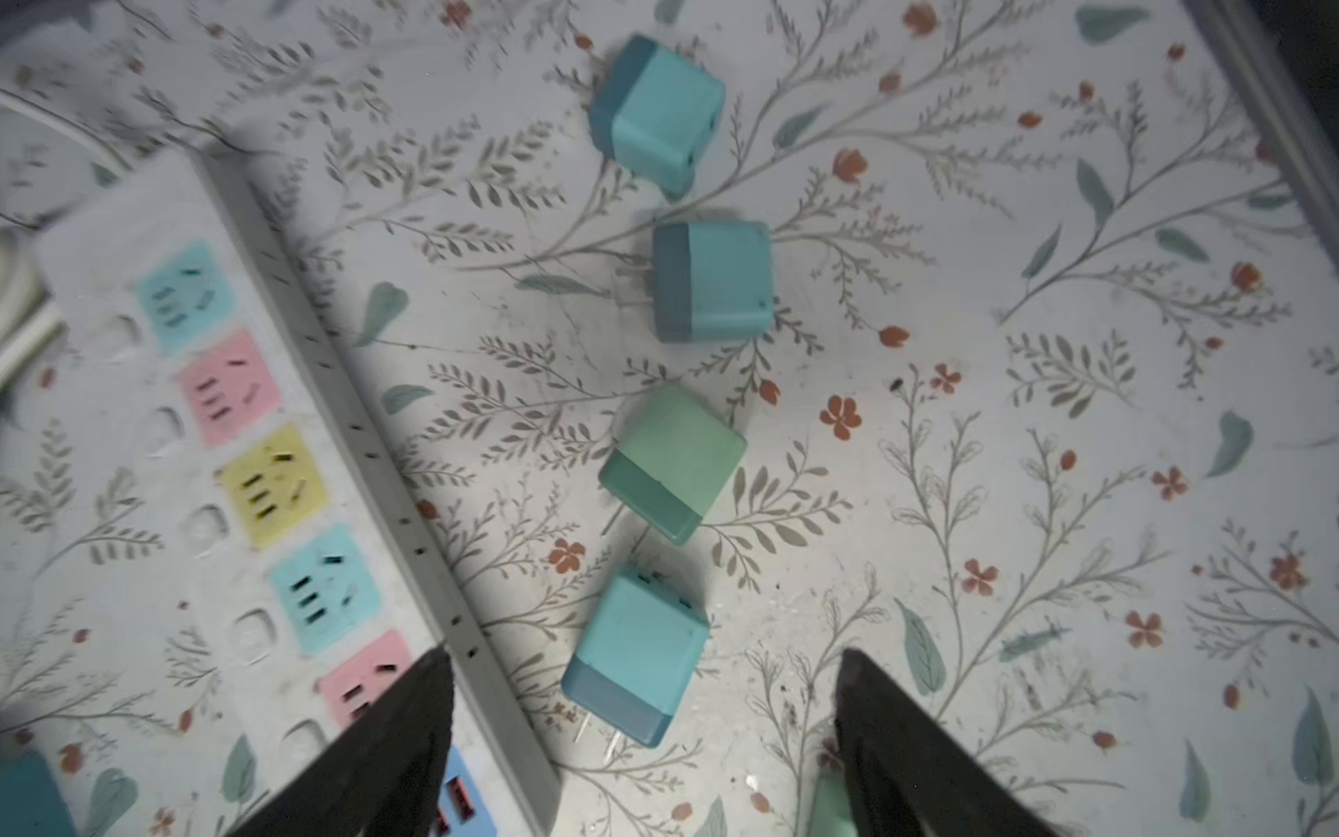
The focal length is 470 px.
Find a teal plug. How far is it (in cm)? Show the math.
Position in the image: (713, 280)
Opposite edges: (649, 284), (772, 279)
Size in the image = sqrt((772 - 649)^2 + (284 - 279)^2) = 123 px
Physical size: about 4.8 cm
Depth = focal length * physical size / size in the image = 470 * 4.8 / 123 = 18.3 cm
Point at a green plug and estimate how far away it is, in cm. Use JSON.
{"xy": [674, 461], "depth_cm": 17.3}
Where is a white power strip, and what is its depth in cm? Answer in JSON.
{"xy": [239, 448], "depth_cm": 18.1}
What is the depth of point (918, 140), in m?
0.21
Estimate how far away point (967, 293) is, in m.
0.20
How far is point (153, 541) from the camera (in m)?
0.21
